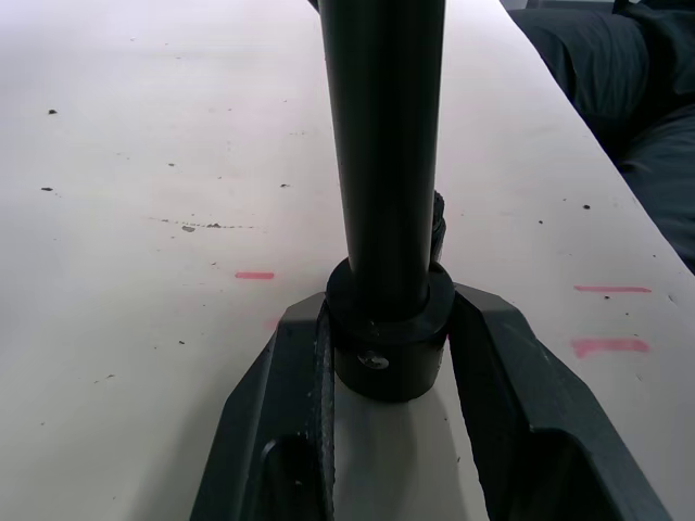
Question: Camera distance of the spot at (409,66)? Report lengths in inches. Round it. Say it as you would aloud.
Answer: Two inches

Question: When you look at this picture and think about how far things are from the camera, which would you say is nearer, the spot at (563,396) or the spot at (527,74)?
Answer: The spot at (563,396)

Question: Along the viewing direction, how far away is the spot at (404,58)? Report lengths in inches. Round it. Say it as you would aloud.
Answer: Two inches

Question: Let me know the depth of the spot at (356,493). Report lengths in inches. Round it. Say it as you would aloud.
Answer: Three inches

Question: Which one is more distant from the lens: the spot at (536,154) or the spot at (669,267)?
Answer: The spot at (536,154)

Question: Straight-line distance, the spot at (527,74) to the spot at (536,154)? Report lengths in inches. Round it. Say it as you would aloud.
Answer: Three inches

